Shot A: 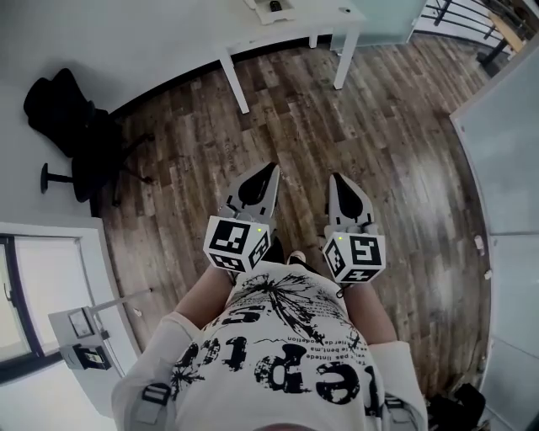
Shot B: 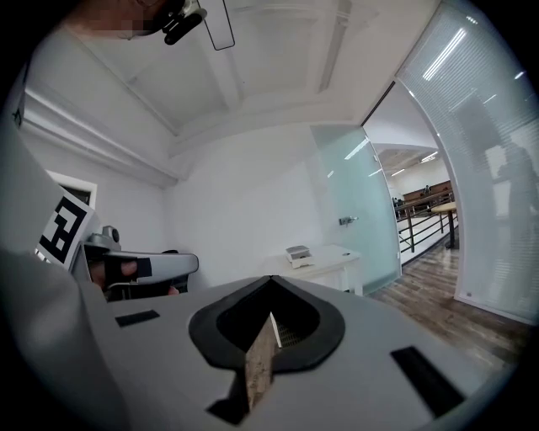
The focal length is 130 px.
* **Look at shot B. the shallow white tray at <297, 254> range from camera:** 1.08 meters
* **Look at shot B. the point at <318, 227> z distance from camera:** 1.45 meters
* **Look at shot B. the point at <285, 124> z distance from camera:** 1.60 meters
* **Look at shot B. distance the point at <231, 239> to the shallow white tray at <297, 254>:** 0.83 meters
